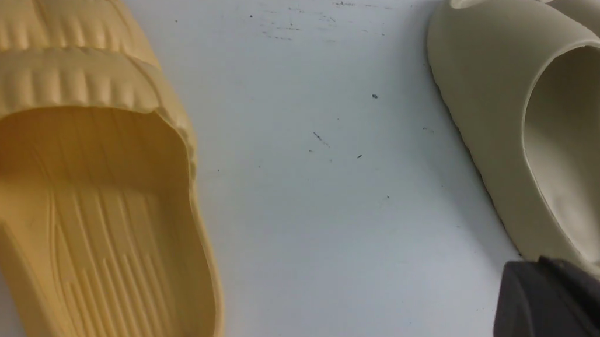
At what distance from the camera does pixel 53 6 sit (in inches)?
10.36

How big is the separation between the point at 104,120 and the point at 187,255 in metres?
0.086

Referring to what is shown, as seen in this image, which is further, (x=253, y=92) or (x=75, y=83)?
(x=253, y=92)

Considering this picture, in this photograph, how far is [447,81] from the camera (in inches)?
14.95

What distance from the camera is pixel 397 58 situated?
1.302 ft

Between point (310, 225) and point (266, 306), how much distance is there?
2.16 inches

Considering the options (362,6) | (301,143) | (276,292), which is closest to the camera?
(276,292)

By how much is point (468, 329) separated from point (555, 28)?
20.6cm

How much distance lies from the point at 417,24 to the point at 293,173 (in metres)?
0.185

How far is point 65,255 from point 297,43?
206mm

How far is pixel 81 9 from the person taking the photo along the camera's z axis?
26.5 centimetres

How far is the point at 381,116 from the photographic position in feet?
1.196

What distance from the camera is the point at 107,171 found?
0.892ft

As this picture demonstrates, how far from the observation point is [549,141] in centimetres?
37.7

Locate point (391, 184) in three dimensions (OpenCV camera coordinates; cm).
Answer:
(6.0, 1.0, 34.0)

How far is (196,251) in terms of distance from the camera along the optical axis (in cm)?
25.8

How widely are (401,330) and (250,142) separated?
5.55 inches

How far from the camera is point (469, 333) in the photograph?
30.8 centimetres

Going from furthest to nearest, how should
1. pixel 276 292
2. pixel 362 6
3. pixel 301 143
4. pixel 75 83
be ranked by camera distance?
pixel 362 6, pixel 301 143, pixel 276 292, pixel 75 83

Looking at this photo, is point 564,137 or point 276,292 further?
point 564,137

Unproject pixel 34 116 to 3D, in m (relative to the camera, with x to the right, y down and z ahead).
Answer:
(-0.133, -0.026, 0.274)

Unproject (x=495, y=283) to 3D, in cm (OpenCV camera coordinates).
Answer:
(12.5, 7.4, 33.1)
